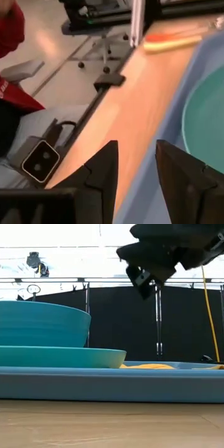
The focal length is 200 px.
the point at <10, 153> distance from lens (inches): 23.6
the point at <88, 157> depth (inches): 10.8
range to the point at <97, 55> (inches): 86.5
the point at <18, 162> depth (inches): 9.2
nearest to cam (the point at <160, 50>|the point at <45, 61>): point at <160, 50>
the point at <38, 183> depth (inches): 9.9
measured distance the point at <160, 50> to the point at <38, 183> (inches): 12.4
